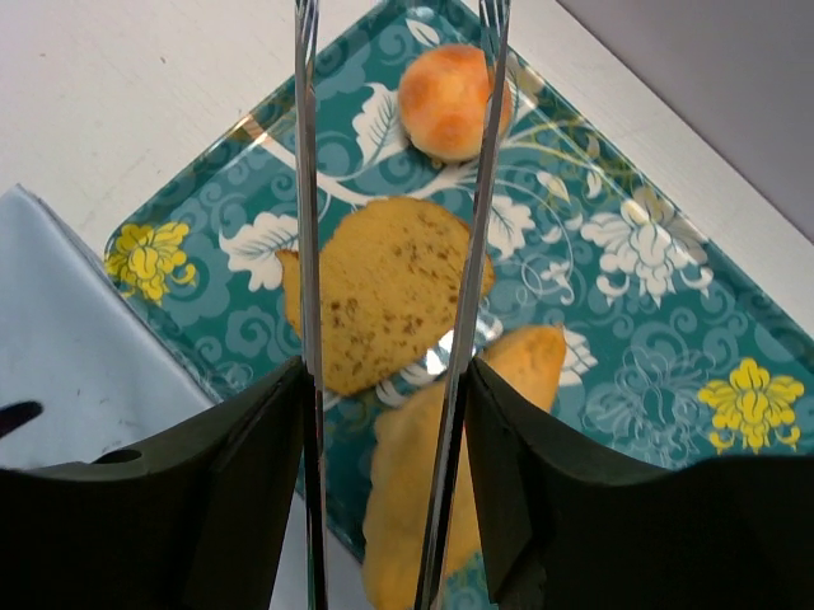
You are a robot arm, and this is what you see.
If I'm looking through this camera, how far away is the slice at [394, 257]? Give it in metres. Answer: The depth is 0.268 metres.
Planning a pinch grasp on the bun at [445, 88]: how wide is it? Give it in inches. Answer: I'd estimate 2.0 inches.
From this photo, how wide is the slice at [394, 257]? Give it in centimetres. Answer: About 7.3 centimetres, judging by the image.
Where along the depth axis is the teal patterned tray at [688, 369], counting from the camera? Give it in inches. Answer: Its depth is about 11.4 inches.
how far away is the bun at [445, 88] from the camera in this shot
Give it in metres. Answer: The camera is 0.267 metres from the bun at [445, 88].
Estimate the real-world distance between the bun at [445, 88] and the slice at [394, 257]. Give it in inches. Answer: About 3.7 inches, straight-line.
